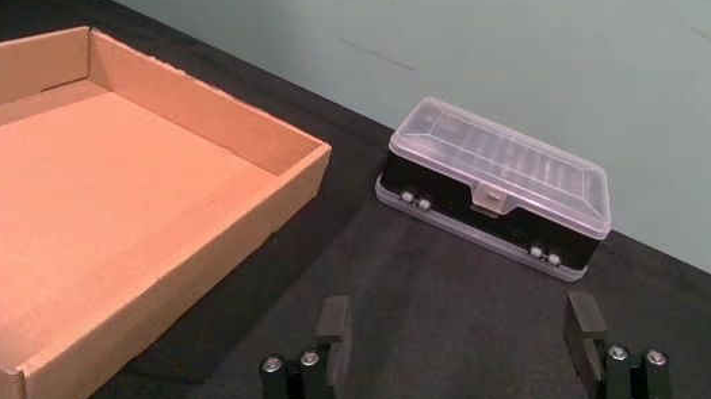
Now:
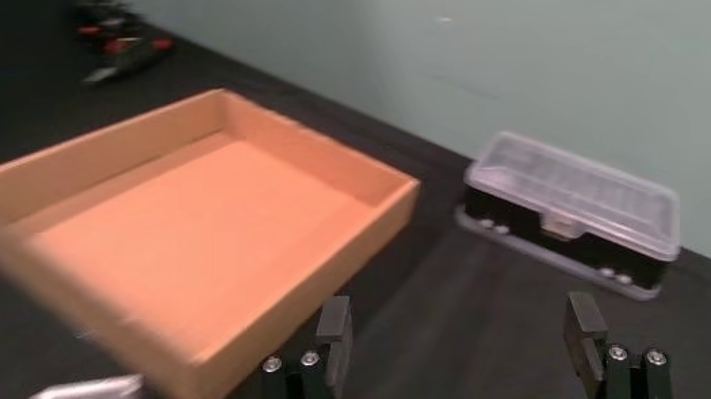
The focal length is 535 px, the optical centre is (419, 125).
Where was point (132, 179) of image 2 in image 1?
out of view
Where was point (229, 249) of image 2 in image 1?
[88, 221]
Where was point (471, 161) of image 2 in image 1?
[389, 129]
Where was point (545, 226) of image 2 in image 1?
[475, 201]
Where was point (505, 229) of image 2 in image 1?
[427, 203]
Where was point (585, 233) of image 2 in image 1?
[518, 209]
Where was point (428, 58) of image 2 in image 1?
[340, 22]
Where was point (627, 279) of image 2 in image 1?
[556, 259]
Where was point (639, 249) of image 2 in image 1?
[574, 227]
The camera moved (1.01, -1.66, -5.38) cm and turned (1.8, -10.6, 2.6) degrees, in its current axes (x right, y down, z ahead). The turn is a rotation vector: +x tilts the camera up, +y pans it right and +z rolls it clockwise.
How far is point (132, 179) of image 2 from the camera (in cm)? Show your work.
In image 1: out of view, so can't triangulate
Depth by eye ~ 39.8 cm
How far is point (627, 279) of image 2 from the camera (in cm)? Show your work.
In image 1: (556, 259)
Lens distortion: small
Without the rotation = (556, 259) rotated by (-1.8, 10.6, -2.6) degrees = (677, 278)
Parallax in x = 677 - 627 = 50 px
Pixels from centre = 677 - 419 = 258 px
Depth = (focal length * move right - pixels from centre * move ahead) / parallax = (535 * 1.01 - 258 * (-5.38)) / 50 = (540.35 - (-1388.04)) / 50 = 1928.39 / 50 = 38.6 cm
